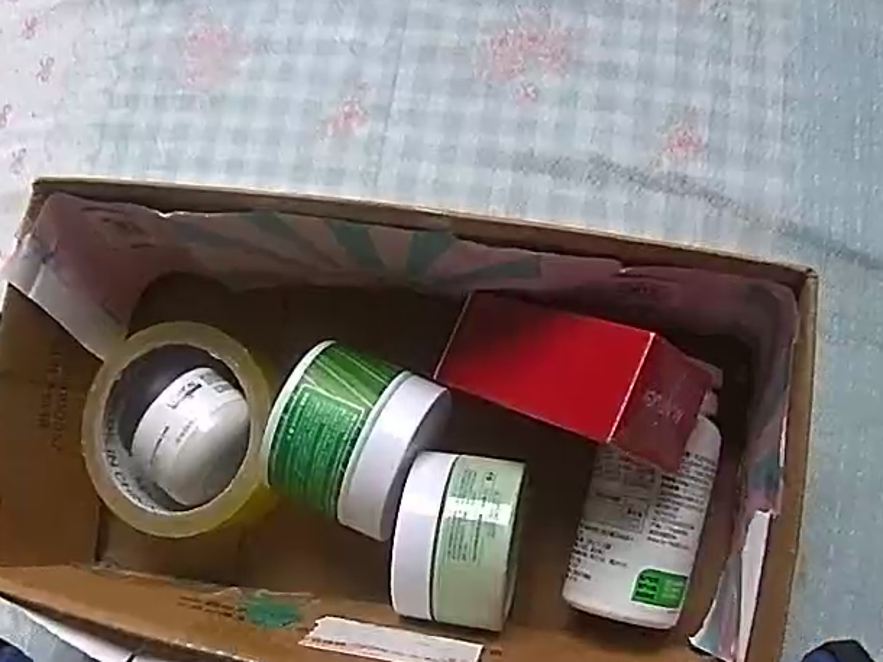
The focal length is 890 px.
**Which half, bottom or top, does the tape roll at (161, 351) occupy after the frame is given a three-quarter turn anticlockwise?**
top

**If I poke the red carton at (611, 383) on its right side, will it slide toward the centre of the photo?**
yes

